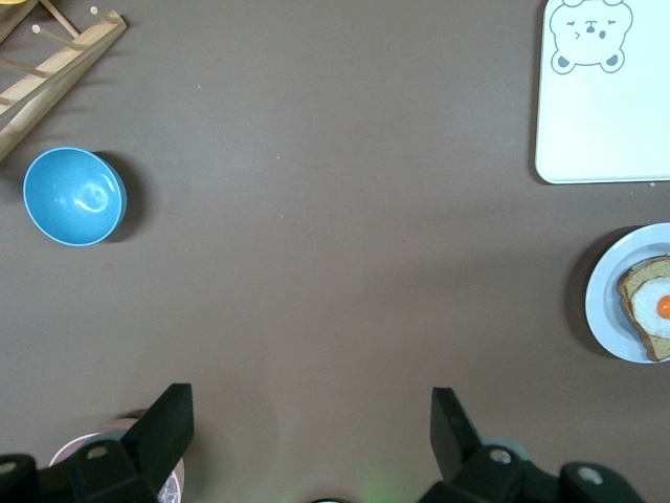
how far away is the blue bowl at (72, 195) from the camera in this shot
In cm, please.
58.6 cm.
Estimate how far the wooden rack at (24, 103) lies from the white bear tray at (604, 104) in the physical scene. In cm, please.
81.5 cm.
